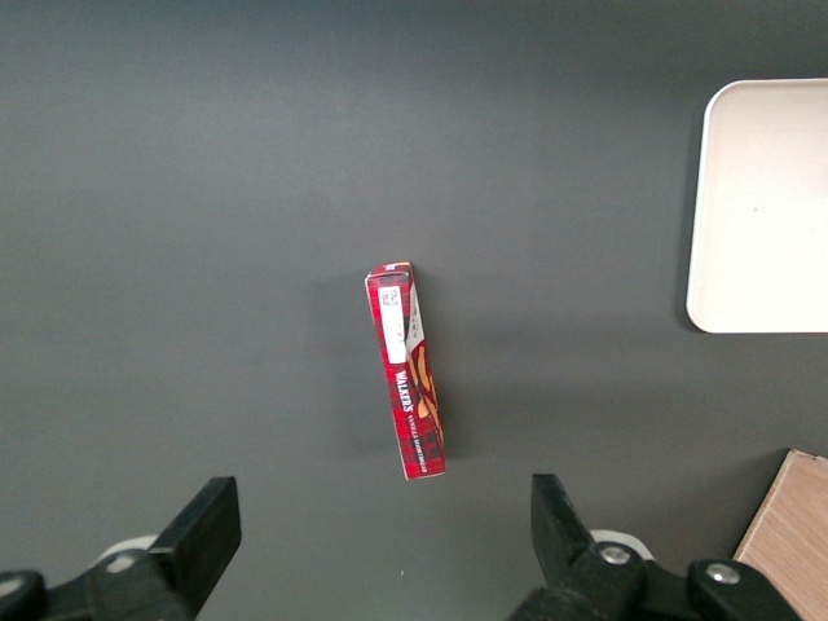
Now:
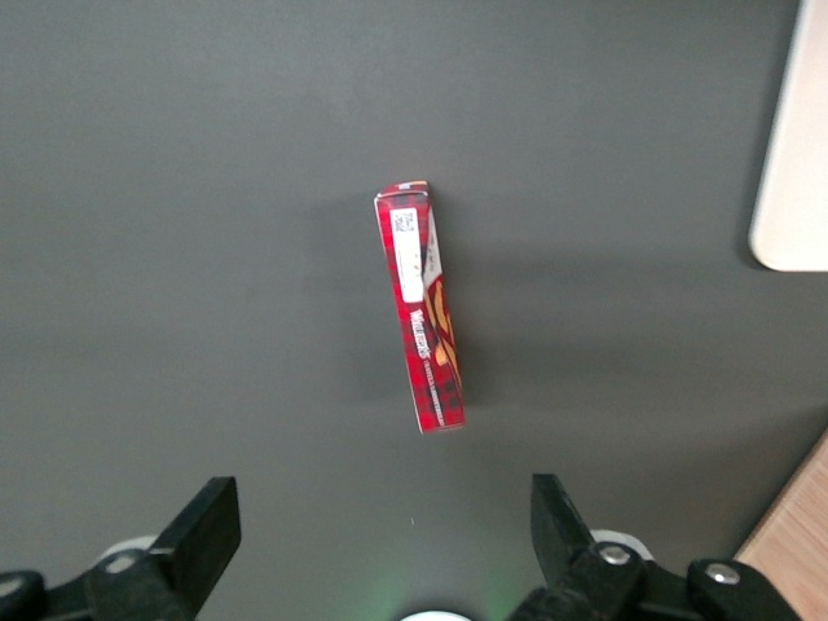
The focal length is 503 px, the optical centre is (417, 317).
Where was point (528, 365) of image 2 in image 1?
[503, 420]
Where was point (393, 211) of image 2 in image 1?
[381, 288]
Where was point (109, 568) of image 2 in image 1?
on the gripper
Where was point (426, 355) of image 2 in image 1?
[409, 409]
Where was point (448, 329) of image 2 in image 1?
[430, 388]
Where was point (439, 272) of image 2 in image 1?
[421, 338]
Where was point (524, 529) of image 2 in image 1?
[507, 578]
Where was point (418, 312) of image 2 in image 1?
[402, 372]
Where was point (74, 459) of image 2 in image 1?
[85, 516]
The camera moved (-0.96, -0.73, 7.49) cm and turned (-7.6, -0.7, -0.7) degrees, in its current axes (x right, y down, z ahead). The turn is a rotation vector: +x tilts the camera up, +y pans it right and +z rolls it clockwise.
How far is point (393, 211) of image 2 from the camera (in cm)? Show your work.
Same point in image 1: (381, 288)
Lens distortion: small
With the camera's turn undone = (381, 288) rotated by (7.6, 0.7, 0.7) degrees = (387, 220)
Shift in y = 220 - 211 = 9 px, too small to triangulate
Estimated depth: about 38.2 cm
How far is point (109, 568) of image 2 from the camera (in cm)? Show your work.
Same point in image 1: it moves with the camera, so can't triangulate
Estimated depth: about 10.2 cm
